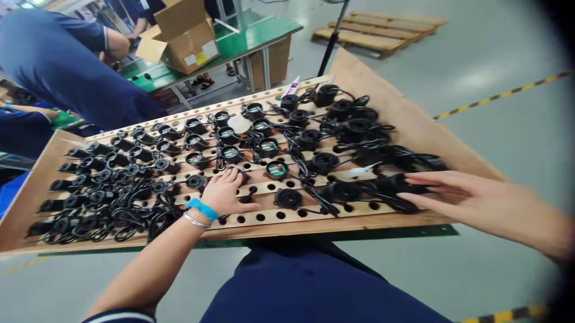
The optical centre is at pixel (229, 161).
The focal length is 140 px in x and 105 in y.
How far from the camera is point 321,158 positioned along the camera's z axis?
351mm

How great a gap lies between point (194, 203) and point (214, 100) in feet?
6.503

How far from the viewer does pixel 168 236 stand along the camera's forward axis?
22.6 centimetres

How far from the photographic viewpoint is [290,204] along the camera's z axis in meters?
0.316

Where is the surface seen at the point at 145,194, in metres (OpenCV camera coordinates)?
(-0.307, 0.159, 0.516)

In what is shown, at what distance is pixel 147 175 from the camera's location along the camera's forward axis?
1.884ft

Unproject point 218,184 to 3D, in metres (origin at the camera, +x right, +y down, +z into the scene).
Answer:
(-0.027, 0.069, 0.321)

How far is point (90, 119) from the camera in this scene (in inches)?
27.78

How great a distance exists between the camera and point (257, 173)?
44.5 centimetres

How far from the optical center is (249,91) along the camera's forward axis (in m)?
1.696

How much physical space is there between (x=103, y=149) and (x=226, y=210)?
0.710 meters

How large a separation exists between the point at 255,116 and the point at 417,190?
1.495 ft

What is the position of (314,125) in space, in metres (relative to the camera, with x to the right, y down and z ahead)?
(0.271, -0.154, 0.455)

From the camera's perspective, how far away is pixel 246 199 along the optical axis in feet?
1.326

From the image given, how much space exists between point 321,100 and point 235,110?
30.4 centimetres

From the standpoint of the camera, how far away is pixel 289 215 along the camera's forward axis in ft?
1.203
